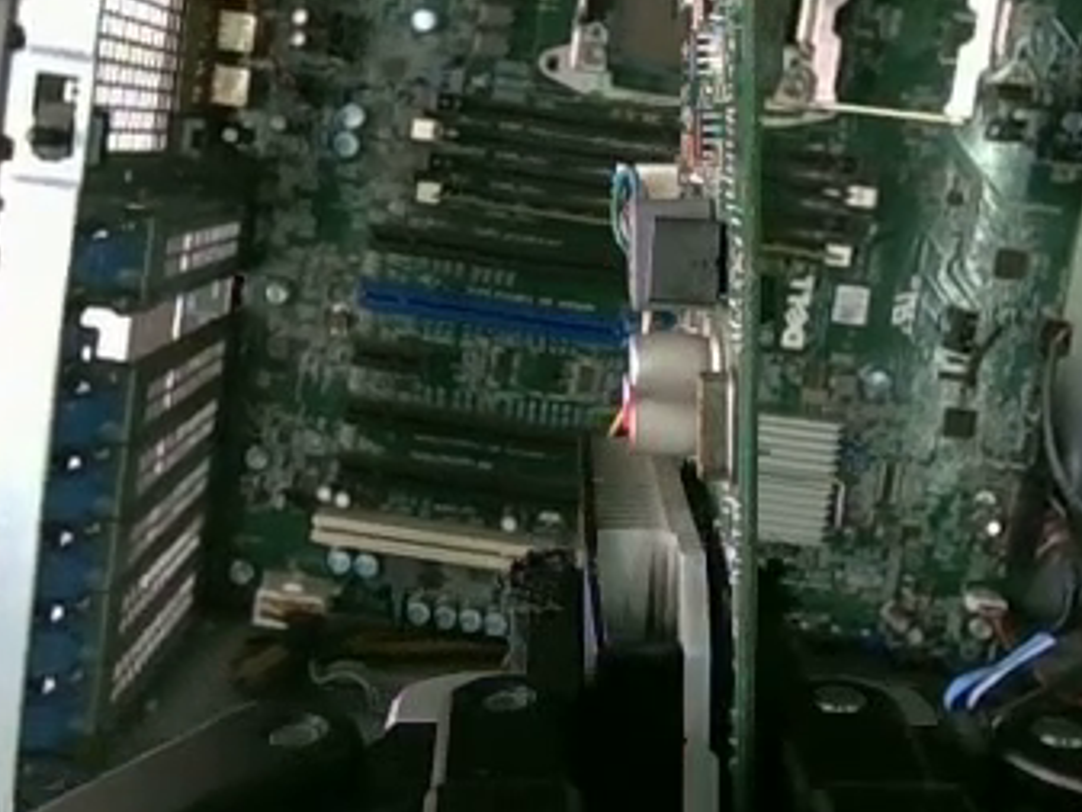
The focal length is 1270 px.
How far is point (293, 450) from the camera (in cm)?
44.6
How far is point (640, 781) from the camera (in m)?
0.115
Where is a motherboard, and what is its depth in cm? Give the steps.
Position in the image: (438, 78)
Endpoints: (240, 141), (1076, 200)
Span in pixels = √((1076 − 240)² + (200 − 141)²) = 838 px
Actual span ≈ 29.2 cm
Distance from the camera = focal length × actual span ÷ span in pixels = 1270 × 29.2 ÷ 838 = 44.3 cm
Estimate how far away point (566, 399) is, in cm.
44.5
